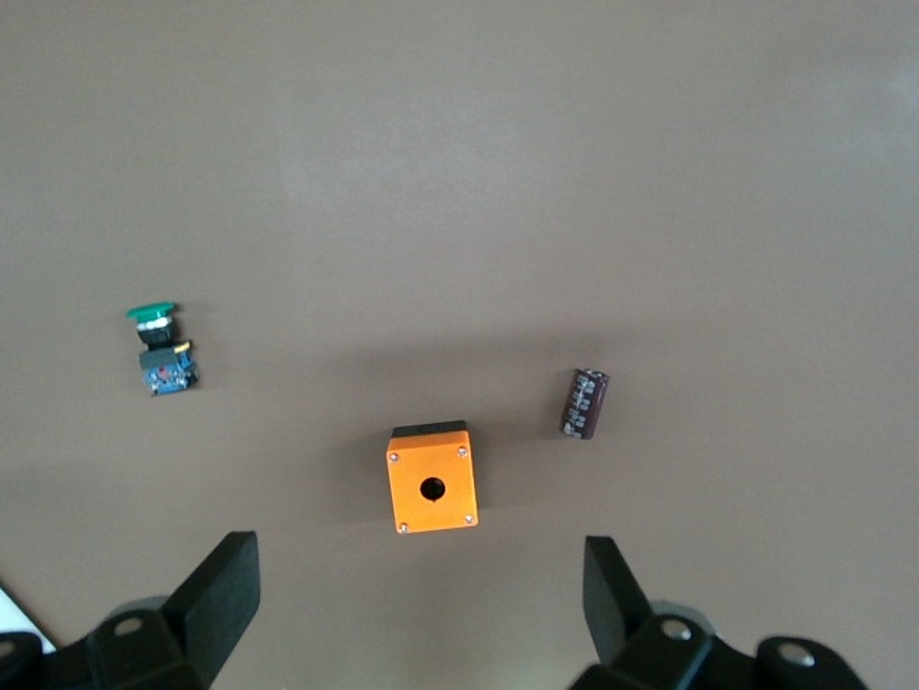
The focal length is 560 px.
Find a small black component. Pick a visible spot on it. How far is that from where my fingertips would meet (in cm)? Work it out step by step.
Where the fingertips would meet: pixel (426, 549), depth ≈ 16.4 cm
Small black component: pixel (583, 403), depth ≈ 51.2 cm
Ahead = object depth - fingertip depth = 51.2 - 16.4 = 34.8 cm
Right of the fingertips ≈ 12.2 cm
Down from the fingertips ≈ -0.8 cm
Total distance = √(ahead² + right² + down²) = √(34.8² + 12.2² + (-0.8)²) = 36.9 cm
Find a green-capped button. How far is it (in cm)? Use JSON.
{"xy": [161, 350], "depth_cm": 48.6}
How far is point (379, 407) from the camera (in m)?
0.531
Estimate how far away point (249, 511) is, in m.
0.547
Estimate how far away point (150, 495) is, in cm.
53.9
